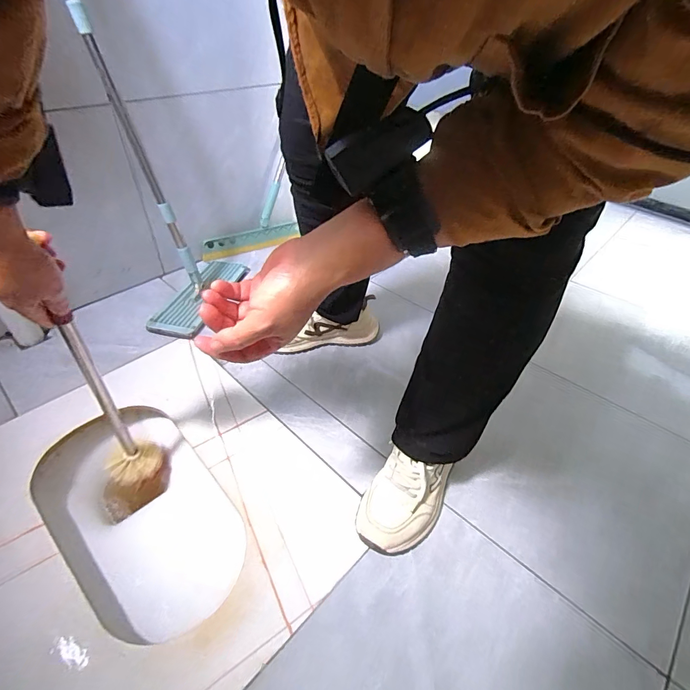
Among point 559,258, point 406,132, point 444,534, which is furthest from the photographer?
point 444,534

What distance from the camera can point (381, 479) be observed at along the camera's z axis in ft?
1.861

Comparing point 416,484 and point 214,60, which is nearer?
point 416,484

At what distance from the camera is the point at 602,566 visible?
542 millimetres

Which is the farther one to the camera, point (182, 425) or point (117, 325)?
point (117, 325)

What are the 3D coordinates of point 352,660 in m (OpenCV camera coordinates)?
(0.009, 0.372, 0.460)

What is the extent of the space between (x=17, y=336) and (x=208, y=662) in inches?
30.22

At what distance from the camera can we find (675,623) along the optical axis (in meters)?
0.484

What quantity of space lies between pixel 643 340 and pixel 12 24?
1.214 m

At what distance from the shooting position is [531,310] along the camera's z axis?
414 millimetres

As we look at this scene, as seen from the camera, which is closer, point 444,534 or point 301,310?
point 301,310

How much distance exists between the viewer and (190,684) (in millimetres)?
443

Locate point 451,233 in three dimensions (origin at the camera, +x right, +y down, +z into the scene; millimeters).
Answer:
(77, -81, 282)

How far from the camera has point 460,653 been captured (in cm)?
46.1

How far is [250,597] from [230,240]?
911 millimetres

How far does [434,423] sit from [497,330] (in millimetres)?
144

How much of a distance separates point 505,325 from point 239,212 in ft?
2.920

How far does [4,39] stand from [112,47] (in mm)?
690

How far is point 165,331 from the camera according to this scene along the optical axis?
34.38 inches

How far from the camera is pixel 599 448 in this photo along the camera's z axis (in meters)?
0.694

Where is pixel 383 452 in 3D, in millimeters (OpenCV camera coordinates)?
(65, 182, 660)

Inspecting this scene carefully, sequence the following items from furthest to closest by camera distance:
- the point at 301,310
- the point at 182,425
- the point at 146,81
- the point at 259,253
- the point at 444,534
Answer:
1. the point at 259,253
2. the point at 146,81
3. the point at 182,425
4. the point at 444,534
5. the point at 301,310

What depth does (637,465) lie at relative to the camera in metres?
0.667
